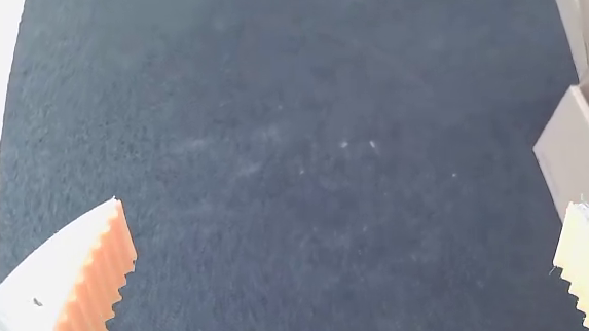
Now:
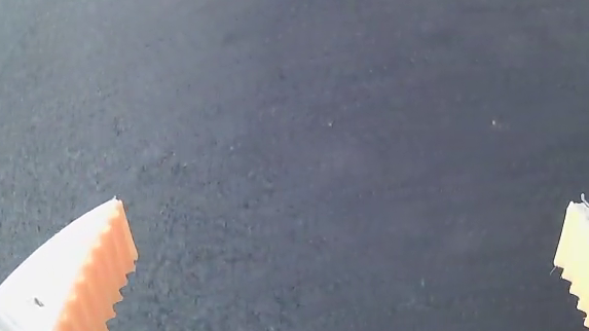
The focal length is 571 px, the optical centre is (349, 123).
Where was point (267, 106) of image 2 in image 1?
out of view
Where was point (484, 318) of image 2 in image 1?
[454, 89]
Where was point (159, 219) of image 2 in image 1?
[227, 33]
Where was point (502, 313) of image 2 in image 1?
[465, 87]
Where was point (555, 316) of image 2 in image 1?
[500, 93]
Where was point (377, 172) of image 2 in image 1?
[379, 6]
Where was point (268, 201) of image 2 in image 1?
[307, 20]
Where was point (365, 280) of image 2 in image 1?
[375, 64]
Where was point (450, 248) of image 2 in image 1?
[428, 49]
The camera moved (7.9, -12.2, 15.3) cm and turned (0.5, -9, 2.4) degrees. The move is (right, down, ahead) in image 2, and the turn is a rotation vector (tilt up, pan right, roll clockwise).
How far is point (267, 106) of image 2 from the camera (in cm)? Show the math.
Match in image 1: out of view, so can't triangulate
Estimated depth ~ 33.6 cm
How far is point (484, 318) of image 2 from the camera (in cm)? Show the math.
Match in image 1: (454, 89)
Lens distortion: too large to triangulate
Estimated depth ~ 25.7 cm
